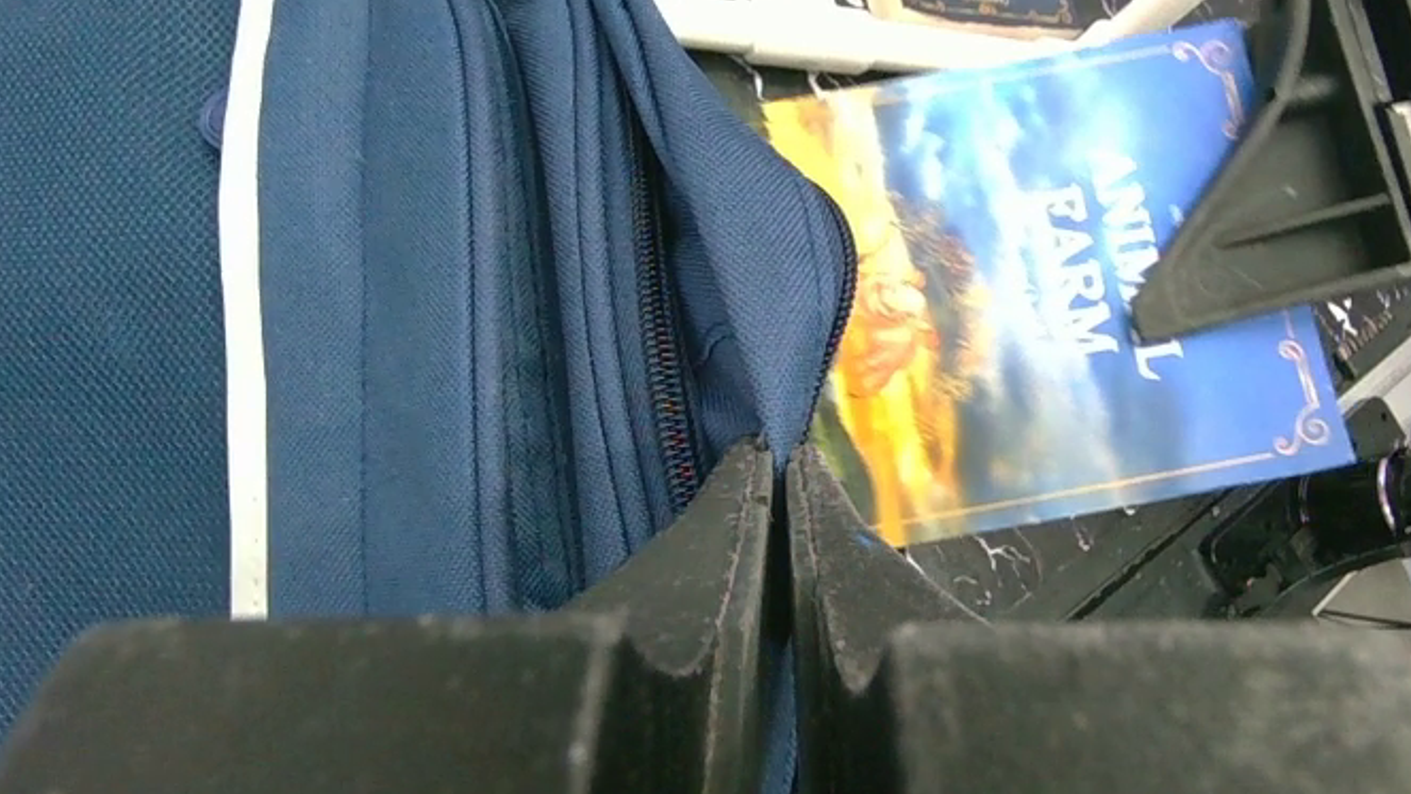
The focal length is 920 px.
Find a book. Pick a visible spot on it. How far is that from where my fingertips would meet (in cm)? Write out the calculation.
Where the fingertips would meet: at (777, 459), depth ≈ 14.9 cm
Book: at (1011, 175), depth ≈ 28.7 cm
Ahead = object depth − fingertip depth = 28.7 − 14.9 = 13.8 cm
Right of the fingertips ≈ 7.1 cm
Down from the fingertips ≈ -7.2 cm
Distance = √(ahead² + right² + down²) = √(13.8² + 7.1² + (-7.2)²) = 17.1 cm
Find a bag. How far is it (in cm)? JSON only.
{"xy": [379, 277], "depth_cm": 15.0}
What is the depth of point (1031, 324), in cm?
28.0
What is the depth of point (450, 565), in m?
0.140
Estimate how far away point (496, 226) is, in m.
0.151
